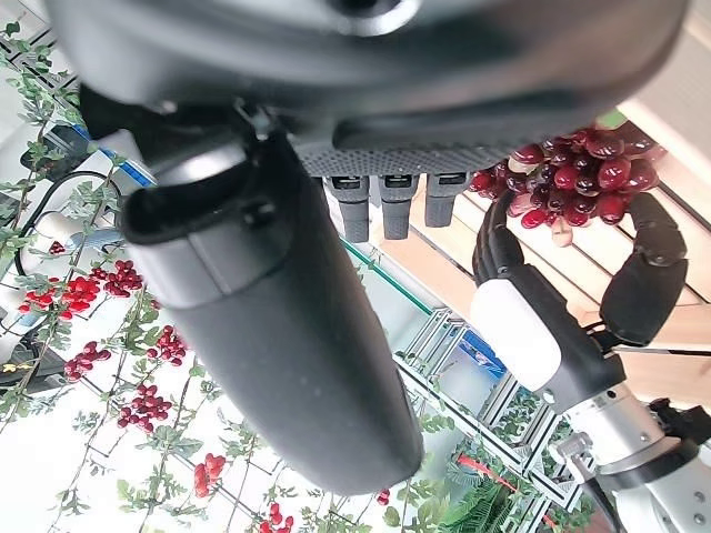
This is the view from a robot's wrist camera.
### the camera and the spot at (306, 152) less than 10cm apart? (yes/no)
yes

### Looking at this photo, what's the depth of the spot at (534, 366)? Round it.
26cm

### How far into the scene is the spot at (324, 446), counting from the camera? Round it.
7cm

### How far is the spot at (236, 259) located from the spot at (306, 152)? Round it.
3cm

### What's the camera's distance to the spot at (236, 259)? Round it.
5cm

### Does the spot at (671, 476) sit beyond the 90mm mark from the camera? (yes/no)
yes

